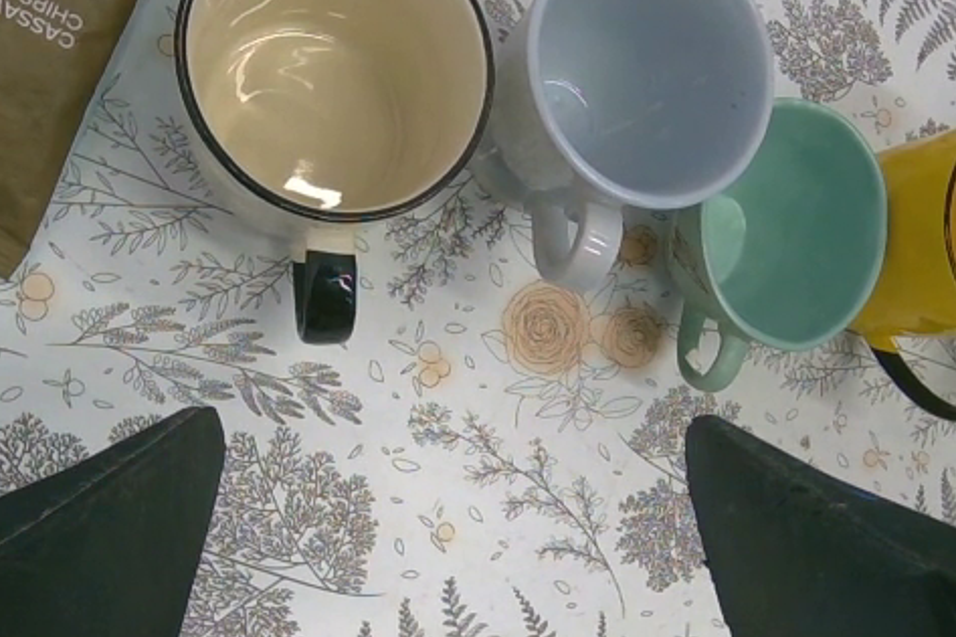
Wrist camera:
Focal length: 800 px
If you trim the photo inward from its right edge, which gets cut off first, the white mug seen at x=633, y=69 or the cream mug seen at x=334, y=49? the white mug
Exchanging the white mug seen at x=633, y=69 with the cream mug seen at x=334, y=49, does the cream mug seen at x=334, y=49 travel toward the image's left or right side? right
